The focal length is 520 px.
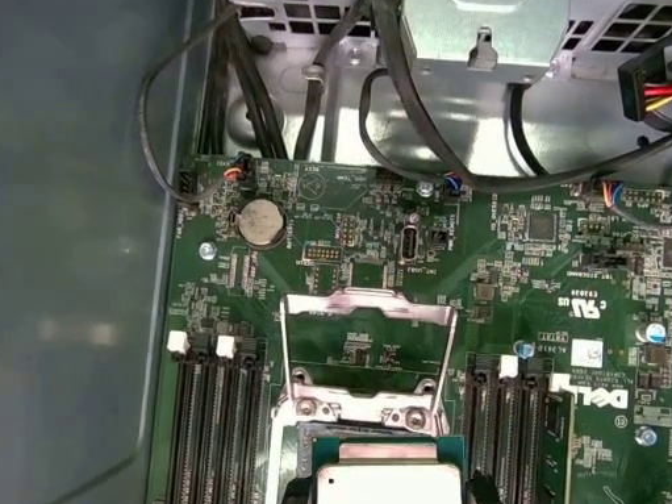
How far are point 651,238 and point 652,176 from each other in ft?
0.101

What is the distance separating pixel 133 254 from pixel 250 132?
0.282 ft

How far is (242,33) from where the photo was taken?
250 millimetres

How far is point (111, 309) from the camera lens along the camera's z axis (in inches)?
7.58

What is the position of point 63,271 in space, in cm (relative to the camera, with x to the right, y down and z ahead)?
(-8.4, 0.6, 16.2)

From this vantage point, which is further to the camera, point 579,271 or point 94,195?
point 579,271

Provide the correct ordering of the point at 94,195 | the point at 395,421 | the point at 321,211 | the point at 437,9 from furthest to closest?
the point at 321,211
the point at 395,421
the point at 94,195
the point at 437,9

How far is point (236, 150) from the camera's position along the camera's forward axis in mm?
258

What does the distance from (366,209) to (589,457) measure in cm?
14.2

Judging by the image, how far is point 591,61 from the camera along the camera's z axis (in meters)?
0.245

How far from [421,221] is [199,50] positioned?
0.432 ft

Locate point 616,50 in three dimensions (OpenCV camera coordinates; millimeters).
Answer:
(127, -91, 235)

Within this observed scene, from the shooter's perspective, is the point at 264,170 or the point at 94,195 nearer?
the point at 94,195

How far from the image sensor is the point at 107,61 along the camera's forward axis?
17.9 cm

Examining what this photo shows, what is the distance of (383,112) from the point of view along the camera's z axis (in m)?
0.252

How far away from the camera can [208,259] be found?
235mm

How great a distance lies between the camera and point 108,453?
0.635 ft

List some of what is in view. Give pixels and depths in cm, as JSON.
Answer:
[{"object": "metal drive cage", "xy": [481, 7], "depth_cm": 15.4}, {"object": "cpu cover", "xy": [370, 305], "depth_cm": 22.2}]
